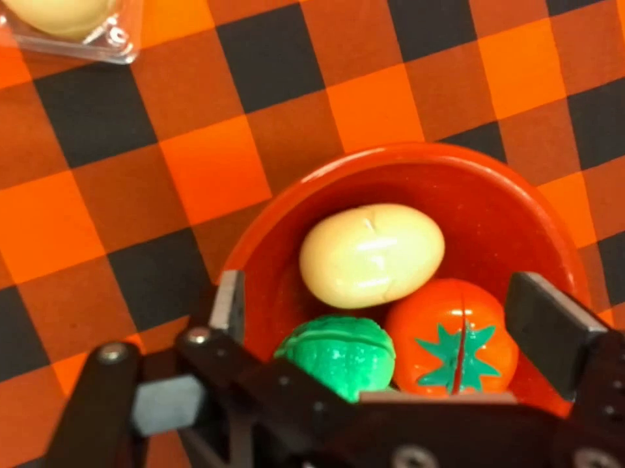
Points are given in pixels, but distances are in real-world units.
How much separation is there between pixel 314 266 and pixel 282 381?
11.5cm

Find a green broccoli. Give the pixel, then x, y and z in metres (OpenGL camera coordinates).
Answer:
[344, 351], at (0.013, -0.049, -0.198)

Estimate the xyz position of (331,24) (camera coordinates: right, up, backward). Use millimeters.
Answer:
(9, 98, -225)

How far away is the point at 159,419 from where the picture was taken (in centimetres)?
11.1

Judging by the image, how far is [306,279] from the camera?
0.700ft

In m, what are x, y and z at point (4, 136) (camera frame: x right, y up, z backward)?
(-0.134, 0.043, -0.201)

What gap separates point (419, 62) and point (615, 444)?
197 millimetres

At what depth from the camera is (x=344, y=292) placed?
20.4cm

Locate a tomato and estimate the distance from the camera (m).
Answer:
(455, 338), 0.217 m

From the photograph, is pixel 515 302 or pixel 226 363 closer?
pixel 226 363

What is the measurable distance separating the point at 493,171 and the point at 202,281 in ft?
0.45

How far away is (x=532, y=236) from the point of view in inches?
8.35

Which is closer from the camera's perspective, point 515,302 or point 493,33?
point 515,302

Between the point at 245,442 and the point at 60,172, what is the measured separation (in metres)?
0.17

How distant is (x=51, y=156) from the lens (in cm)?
20.6

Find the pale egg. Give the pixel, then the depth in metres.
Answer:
(373, 255), 0.201 metres

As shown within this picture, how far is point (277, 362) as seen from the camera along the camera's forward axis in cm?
9.7

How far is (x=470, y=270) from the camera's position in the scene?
0.25 metres

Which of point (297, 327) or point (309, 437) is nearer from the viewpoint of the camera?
point (309, 437)

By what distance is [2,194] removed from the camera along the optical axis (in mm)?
204

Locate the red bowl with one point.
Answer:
[491, 221]
